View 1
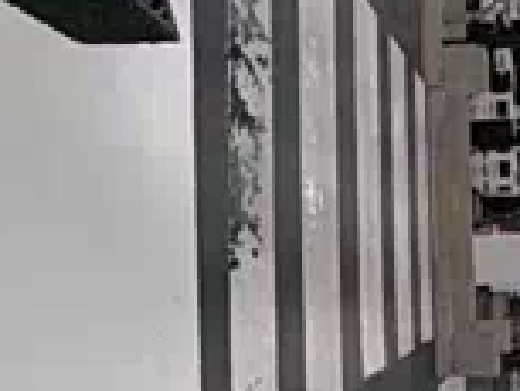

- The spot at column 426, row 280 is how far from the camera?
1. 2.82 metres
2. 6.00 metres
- 2. 6.00 metres
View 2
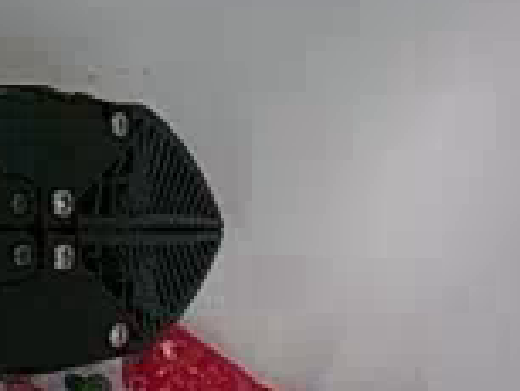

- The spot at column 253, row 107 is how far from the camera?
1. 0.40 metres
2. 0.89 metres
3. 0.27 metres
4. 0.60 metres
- 3. 0.27 metres
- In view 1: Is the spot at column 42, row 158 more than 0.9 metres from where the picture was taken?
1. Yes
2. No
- 2. No
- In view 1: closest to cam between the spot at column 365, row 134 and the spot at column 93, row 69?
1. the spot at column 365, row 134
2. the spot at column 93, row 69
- 2. the spot at column 93, row 69
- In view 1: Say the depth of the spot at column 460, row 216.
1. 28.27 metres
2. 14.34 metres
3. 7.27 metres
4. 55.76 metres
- 3. 7.27 metres
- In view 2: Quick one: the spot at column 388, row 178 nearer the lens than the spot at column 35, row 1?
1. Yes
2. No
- 2. No
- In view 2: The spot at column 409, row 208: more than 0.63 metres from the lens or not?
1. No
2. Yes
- 1. No
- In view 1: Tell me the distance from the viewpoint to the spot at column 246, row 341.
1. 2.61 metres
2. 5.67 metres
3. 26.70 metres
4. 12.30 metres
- 1. 2.61 metres
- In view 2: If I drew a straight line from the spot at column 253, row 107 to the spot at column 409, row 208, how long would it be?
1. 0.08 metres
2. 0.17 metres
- 1. 0.08 metres
